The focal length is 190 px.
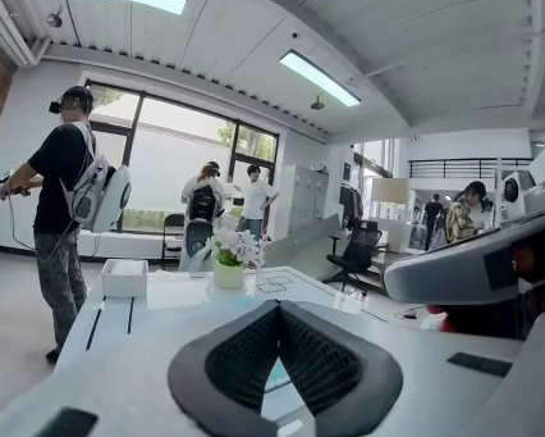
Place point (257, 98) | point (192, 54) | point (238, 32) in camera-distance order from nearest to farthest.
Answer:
point (238, 32), point (192, 54), point (257, 98)

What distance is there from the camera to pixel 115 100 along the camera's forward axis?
215.5 cm

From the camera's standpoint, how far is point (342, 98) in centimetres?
207.3

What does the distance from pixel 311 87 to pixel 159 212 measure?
303.6 centimetres

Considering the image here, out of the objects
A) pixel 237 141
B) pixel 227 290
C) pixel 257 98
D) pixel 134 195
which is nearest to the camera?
pixel 227 290

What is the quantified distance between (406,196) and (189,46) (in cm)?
524.6

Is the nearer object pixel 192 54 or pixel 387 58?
pixel 387 58

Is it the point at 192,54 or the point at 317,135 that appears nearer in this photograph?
the point at 192,54

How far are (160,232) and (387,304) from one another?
11.396ft

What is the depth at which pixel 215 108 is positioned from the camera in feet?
9.476

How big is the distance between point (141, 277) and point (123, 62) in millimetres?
3136

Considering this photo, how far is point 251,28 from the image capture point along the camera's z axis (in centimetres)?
148.2

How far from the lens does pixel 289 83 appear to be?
2461 mm

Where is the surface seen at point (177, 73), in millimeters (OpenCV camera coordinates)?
(-1422, -2107, 2241)

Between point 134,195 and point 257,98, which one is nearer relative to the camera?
point 134,195

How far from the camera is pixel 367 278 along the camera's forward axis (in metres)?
2.908

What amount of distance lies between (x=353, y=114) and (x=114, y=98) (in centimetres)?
401.8

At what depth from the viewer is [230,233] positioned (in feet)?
2.124

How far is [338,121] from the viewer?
343.7 centimetres

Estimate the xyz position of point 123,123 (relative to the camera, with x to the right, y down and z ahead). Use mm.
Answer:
(-2265, -1392, 2299)

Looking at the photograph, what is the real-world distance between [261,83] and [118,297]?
10.174ft

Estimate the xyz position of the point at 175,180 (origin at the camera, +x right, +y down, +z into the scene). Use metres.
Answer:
(-1.567, -0.607, 2.907)

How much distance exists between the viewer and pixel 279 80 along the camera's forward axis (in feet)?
7.863
